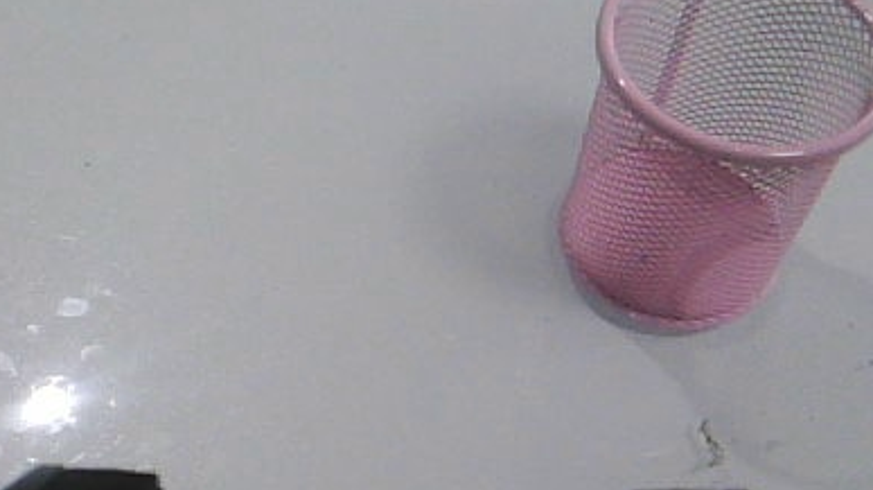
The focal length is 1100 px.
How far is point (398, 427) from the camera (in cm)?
37.0
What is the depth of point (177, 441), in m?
0.365
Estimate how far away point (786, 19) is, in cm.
35.8
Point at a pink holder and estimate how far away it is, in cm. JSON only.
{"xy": [750, 68], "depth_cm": 37.7}
